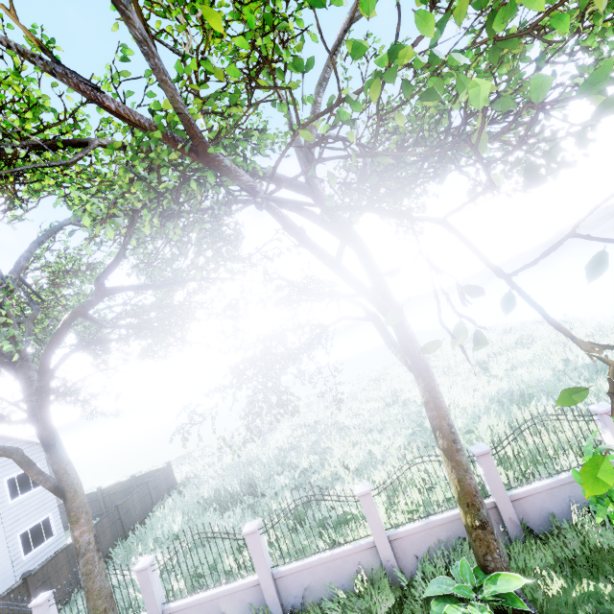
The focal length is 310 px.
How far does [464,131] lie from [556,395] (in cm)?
1491

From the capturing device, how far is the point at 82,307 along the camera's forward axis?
6.31 meters

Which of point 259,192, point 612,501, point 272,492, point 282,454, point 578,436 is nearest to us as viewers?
point 259,192

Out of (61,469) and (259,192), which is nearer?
(259,192)

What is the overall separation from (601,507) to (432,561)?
412 cm

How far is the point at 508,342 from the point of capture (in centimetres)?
2661

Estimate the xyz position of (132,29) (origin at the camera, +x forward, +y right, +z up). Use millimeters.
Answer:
(1651, -937, 1494)

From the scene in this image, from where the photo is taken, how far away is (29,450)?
18.6 m

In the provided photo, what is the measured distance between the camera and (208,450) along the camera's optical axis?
3034 centimetres

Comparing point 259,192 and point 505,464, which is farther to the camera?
point 505,464

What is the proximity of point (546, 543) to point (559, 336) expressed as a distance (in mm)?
20238

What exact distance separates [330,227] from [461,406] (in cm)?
1393

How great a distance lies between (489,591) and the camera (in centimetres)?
619

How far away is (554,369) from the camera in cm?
1803

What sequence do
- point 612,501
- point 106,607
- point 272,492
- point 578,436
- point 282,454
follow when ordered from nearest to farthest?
point 612,501, point 106,607, point 578,436, point 272,492, point 282,454

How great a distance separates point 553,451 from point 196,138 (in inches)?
542

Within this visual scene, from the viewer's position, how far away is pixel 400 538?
8.15 m

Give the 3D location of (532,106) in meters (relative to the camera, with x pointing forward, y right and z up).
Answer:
(2.20, 1.62, 1.44)

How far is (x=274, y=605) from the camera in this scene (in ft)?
26.8

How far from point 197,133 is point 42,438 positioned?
9823 millimetres

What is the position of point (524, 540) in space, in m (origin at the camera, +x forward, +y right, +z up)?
(7.77, 5.50, -5.91)

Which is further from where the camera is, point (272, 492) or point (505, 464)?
point (272, 492)

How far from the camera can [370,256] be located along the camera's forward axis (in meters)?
7.91
